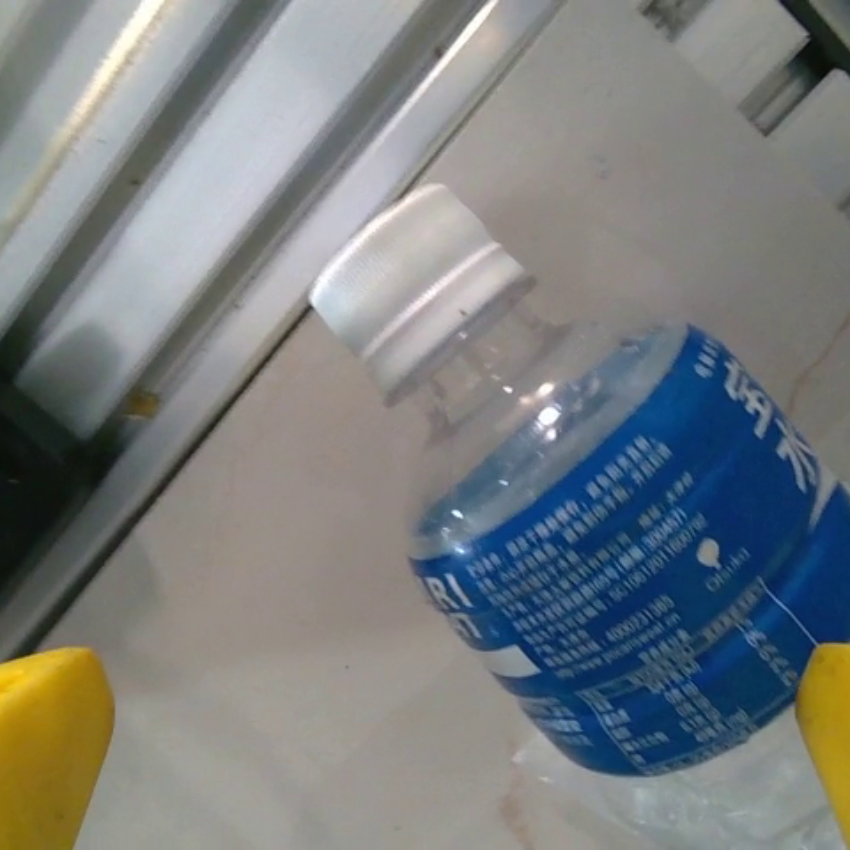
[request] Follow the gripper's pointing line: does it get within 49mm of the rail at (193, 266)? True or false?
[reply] False
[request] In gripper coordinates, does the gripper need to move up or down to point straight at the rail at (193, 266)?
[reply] Up
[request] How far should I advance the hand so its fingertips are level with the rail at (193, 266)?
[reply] 82mm
